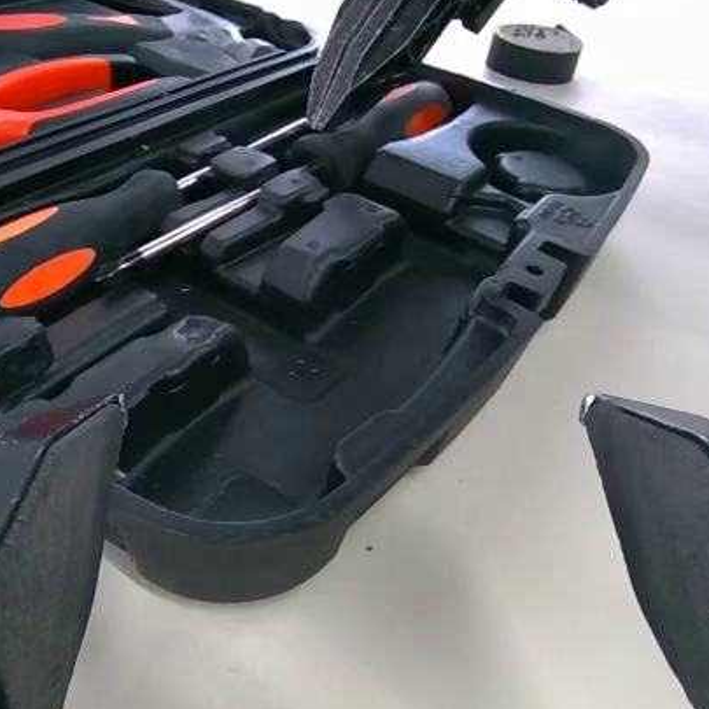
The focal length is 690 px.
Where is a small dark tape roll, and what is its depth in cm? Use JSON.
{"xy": [533, 51], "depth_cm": 38.2}
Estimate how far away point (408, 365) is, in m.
0.193
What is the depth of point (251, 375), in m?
0.184
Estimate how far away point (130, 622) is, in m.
0.137
